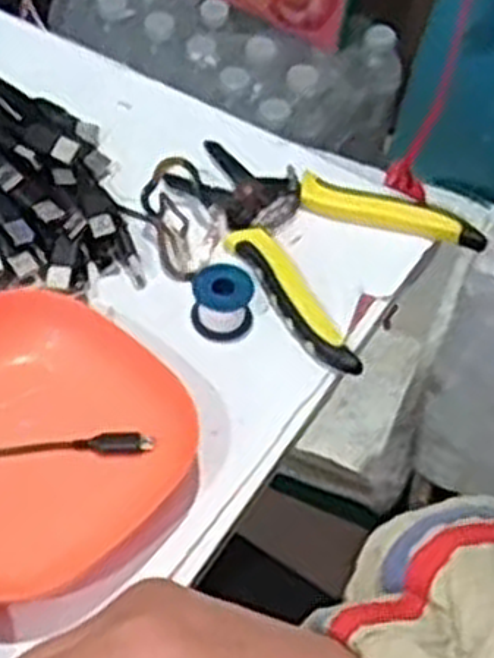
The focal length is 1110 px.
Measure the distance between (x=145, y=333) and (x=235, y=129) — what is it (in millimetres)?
154

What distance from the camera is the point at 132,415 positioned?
0.503 meters

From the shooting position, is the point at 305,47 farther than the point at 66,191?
Yes

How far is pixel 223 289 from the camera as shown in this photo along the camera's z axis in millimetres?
536

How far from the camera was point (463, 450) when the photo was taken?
2.400 feet

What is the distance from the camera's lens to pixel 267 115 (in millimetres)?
1098

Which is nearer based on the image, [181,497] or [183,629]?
[183,629]

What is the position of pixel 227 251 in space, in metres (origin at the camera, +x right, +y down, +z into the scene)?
(-0.010, -0.041, 0.577)

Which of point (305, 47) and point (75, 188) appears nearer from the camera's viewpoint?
point (75, 188)

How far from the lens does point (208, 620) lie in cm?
27.0

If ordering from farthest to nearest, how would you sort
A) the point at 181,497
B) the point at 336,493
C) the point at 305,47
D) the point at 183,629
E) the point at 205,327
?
the point at 305,47, the point at 336,493, the point at 205,327, the point at 181,497, the point at 183,629

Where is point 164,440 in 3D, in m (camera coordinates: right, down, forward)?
(-0.037, 0.050, 0.501)

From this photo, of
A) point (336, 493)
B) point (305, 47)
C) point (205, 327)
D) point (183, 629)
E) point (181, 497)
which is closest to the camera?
point (183, 629)

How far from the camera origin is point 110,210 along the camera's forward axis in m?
0.584

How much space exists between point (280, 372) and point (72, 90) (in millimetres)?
230

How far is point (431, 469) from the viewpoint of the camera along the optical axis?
0.764 metres

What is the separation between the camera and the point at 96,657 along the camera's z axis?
255mm

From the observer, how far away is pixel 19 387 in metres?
0.507

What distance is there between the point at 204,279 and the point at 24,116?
0.501 ft

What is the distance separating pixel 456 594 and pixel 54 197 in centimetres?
33.6

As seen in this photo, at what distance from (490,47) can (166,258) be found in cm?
47.0

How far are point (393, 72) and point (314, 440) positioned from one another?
39.5cm

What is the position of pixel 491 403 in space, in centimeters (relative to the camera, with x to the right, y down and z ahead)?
(14.8, 4.5, 69.0)
